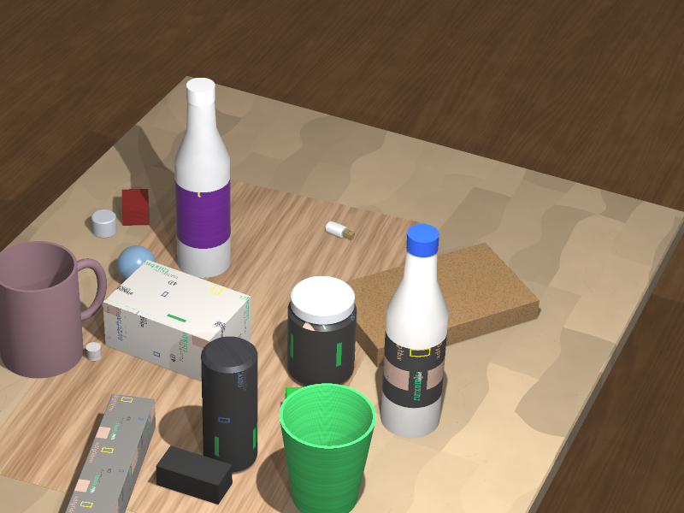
Tell me if the spot at pixel (160, 403) is nearer to the camera than 0.7 m.
A. Yes
B. No
B.
What's the range from the camera to the ball seen at (132, 260)?
A. 1.92 m
B. 1.16 m
A.
Tell me how far into the scene the plug seen at (339, 230) sits, measured from the camera.
A. 1.16 m
B. 2.02 m
B.
Does the cup seen at (327, 425) lie farther from the camera than the spot at pixel (346, 32)?
A. Yes
B. No
B.
What distance is there between the cup seen at (327, 425) and the ball seen at (132, 260)?
A. 0.35 m
B. 0.71 m
C. 0.25 m
D. 0.50 m
A.
Give me the range from the camera to the bottle seen at (203, 188).
A. 1.89 m
B. 1.02 m
A.
Please tell me the depth of the spot at pixel (2, 243) as seen from the camera.
A. 7.42 m
B. 2.04 m
C. 4.83 m
D. 3.14 m
D.
